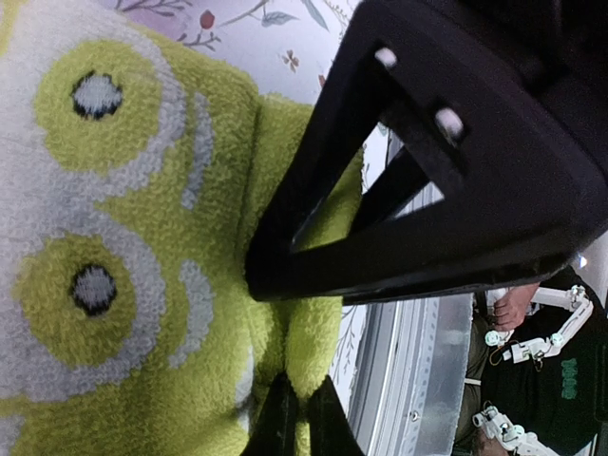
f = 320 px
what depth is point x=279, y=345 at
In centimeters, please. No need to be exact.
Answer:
Point x=279, y=345 sits about 9 cm away.
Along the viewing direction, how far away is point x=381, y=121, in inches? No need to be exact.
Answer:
It's about 3 in away.
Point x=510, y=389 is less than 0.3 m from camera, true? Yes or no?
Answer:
No.
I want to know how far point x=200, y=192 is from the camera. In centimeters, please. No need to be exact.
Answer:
It's about 7 cm away.
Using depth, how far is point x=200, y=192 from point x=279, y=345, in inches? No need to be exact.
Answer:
Around 2 in, point to point.
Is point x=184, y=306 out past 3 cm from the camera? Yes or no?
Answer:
Yes.
